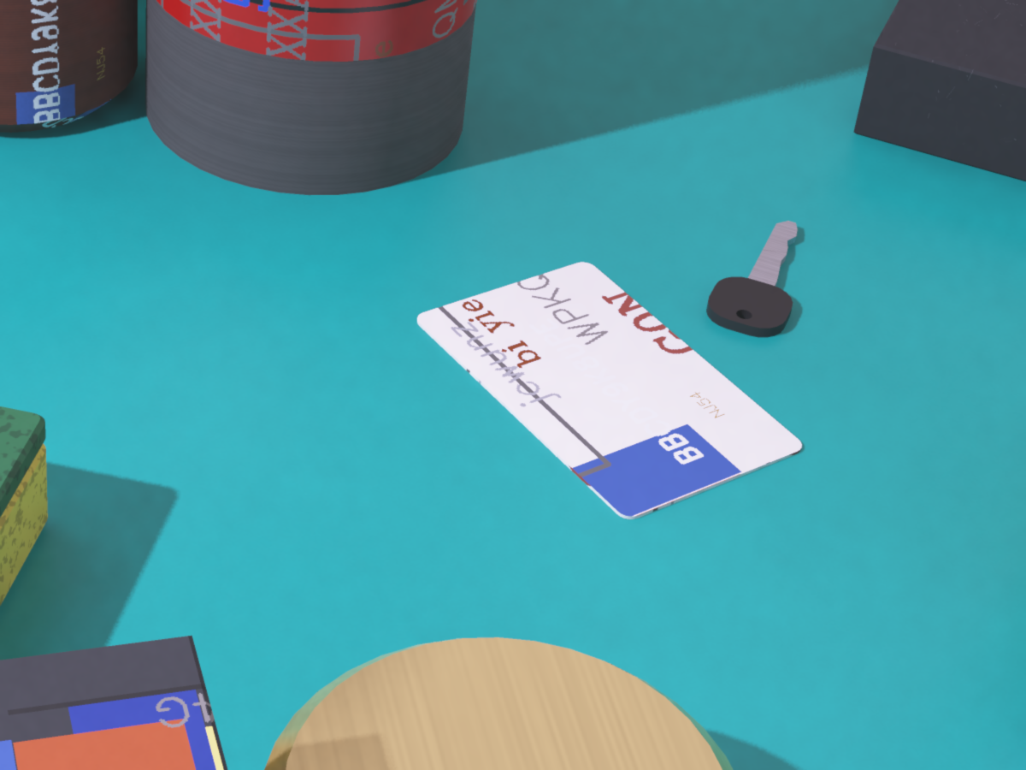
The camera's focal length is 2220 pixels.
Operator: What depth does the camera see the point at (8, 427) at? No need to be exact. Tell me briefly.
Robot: It's roughly 0.45m from the lens.
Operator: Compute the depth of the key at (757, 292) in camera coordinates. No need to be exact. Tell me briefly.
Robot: Looks like 0.56m.
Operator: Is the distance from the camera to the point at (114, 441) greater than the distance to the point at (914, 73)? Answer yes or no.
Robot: No
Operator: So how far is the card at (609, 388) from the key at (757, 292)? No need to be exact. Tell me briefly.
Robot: About 0.06m, straight-line.
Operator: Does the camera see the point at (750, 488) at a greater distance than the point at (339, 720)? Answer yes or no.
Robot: Yes
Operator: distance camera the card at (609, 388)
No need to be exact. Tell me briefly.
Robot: About 0.53m.
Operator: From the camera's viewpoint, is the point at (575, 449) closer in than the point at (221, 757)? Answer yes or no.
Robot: No
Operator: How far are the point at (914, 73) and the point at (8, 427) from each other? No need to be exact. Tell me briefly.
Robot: Roughly 0.29m.
